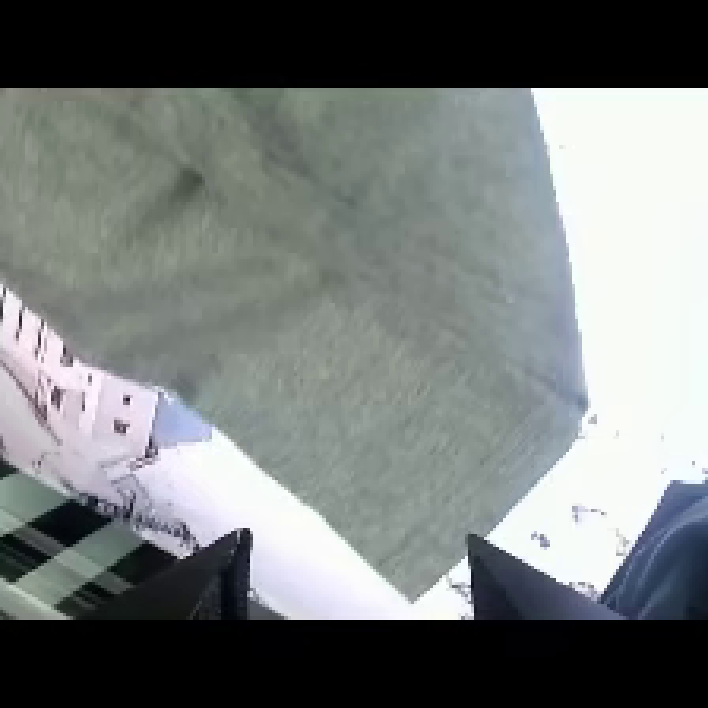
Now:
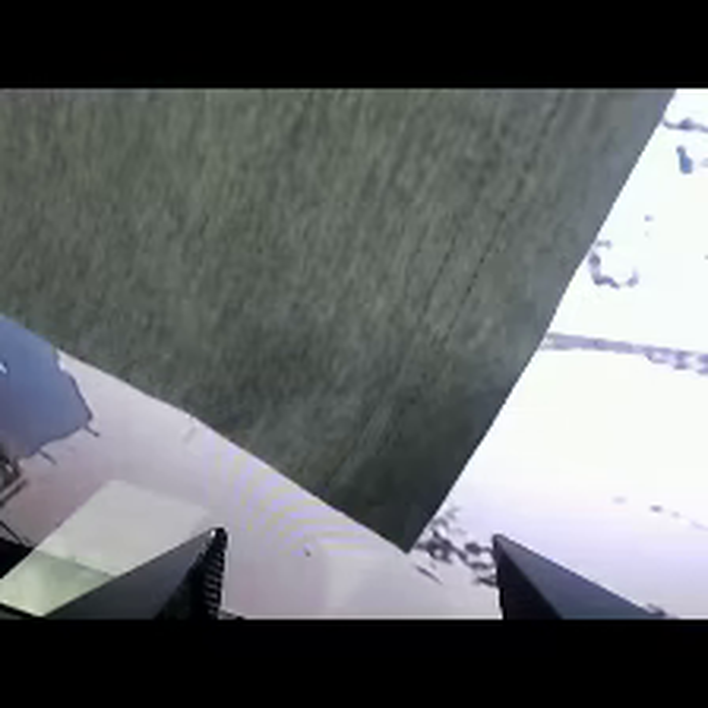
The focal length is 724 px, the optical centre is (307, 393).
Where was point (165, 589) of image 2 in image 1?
on the gripper
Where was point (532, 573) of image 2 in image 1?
on the gripper
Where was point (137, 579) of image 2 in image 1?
on the gripper
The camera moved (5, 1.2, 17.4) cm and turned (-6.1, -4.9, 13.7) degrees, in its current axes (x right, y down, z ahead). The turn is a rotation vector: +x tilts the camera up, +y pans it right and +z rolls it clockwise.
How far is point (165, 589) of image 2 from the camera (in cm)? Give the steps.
Match in image 1: it moves with the camera, so can't triangulate
Estimated depth ≈ 15.3 cm
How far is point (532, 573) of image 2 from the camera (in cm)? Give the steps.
Match in image 1: it moves with the camera, so can't triangulate
Estimated depth ≈ 16.2 cm
